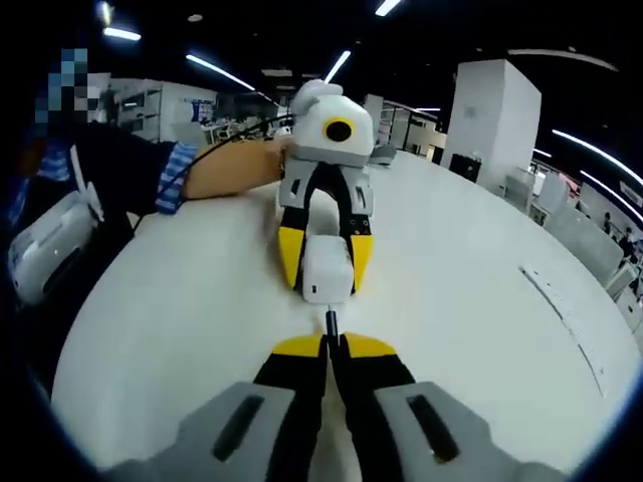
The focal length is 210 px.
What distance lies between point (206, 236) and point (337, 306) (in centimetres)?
16.9

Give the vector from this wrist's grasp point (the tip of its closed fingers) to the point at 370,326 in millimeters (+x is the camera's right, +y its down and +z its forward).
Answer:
(16, 8, 20)

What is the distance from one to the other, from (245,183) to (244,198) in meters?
0.031

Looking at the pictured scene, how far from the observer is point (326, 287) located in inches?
5.86

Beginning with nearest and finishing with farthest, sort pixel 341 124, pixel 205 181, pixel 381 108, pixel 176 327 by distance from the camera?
1. pixel 176 327
2. pixel 341 124
3. pixel 205 181
4. pixel 381 108

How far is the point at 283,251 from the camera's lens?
0.163 metres

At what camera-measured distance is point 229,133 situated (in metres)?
4.611

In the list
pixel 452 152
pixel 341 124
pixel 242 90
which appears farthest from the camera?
pixel 242 90

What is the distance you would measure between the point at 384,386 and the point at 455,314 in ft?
0.458

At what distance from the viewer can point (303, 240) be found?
0.557 feet

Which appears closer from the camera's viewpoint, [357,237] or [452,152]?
[357,237]

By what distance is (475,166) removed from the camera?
85.44 inches

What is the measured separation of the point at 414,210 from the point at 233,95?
6923 mm

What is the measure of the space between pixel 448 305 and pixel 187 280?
0.789 feet

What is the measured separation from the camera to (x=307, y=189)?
0.193 m

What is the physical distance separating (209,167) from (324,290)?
26.0 cm

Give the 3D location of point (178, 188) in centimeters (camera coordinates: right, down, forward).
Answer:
(-22.3, -7.8, 23.9)

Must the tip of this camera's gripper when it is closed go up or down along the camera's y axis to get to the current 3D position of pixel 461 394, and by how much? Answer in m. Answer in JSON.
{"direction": "down", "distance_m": 0.049}

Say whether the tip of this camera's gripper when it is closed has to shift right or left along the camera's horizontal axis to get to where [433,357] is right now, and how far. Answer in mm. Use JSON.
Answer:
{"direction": "right", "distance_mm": 62}

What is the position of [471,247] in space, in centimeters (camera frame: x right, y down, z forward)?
(22.0, 0.8, 28.5)

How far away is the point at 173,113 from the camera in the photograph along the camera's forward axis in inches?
137.79

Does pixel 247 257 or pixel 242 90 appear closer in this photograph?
pixel 247 257

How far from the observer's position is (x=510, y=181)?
1.731 m

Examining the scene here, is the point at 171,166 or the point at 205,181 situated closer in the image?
the point at 171,166

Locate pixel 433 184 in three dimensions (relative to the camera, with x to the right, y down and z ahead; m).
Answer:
(0.347, -0.200, 0.653)

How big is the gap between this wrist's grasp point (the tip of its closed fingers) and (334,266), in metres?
0.044

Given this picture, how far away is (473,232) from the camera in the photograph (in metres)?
0.342
